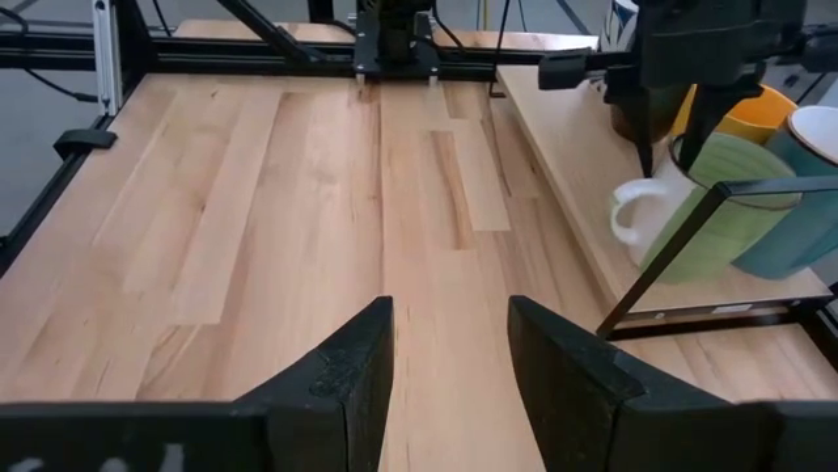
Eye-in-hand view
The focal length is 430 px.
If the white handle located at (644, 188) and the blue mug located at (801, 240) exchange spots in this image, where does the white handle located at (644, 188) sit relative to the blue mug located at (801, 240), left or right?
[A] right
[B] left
A
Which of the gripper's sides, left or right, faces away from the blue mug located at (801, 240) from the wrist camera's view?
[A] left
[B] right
A
